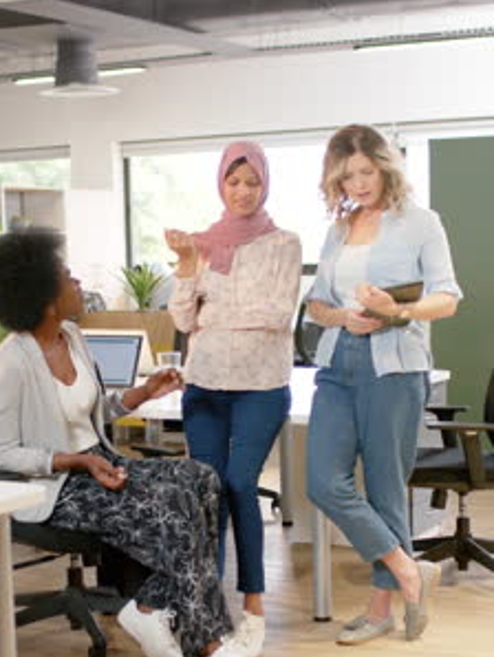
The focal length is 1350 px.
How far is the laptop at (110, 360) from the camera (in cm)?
507.4
